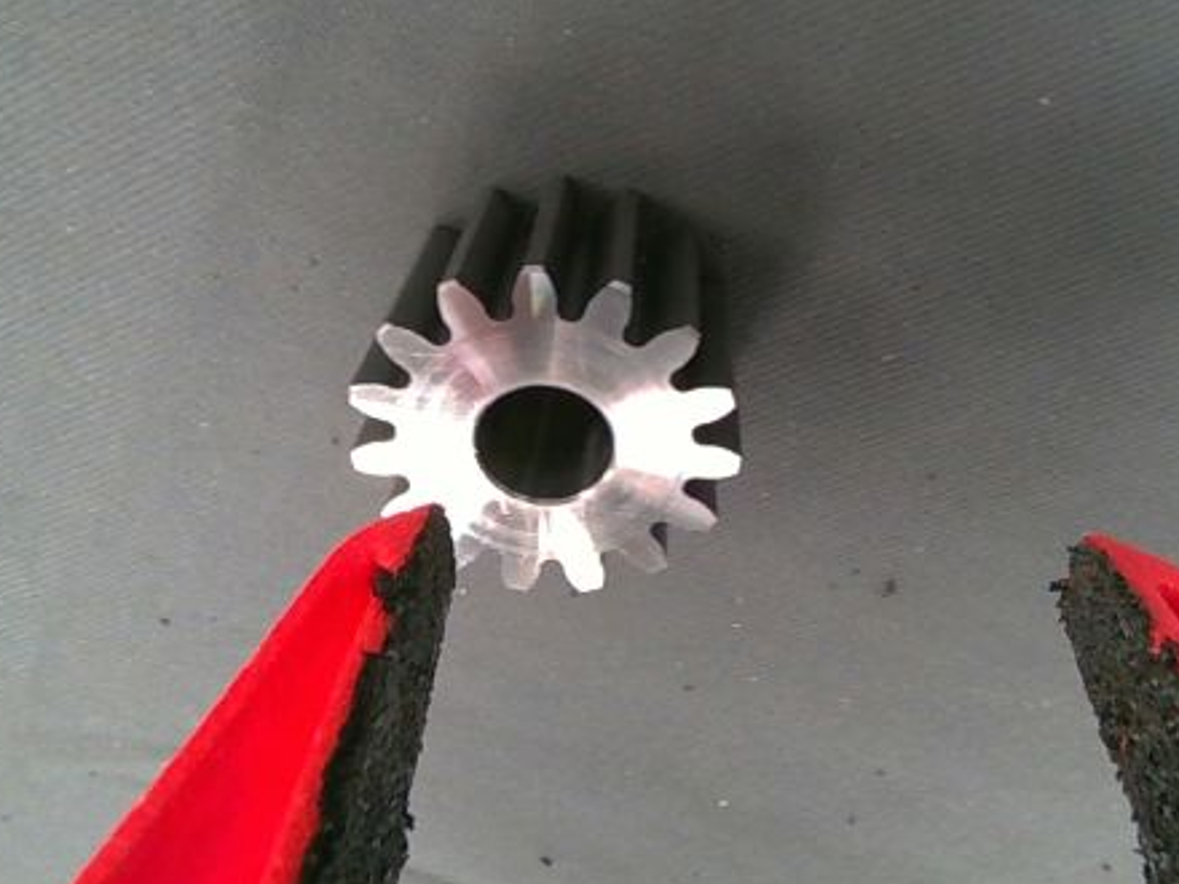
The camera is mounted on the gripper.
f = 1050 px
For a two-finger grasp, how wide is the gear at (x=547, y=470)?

~3.9 cm

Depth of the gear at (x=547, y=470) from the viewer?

~11.4 cm

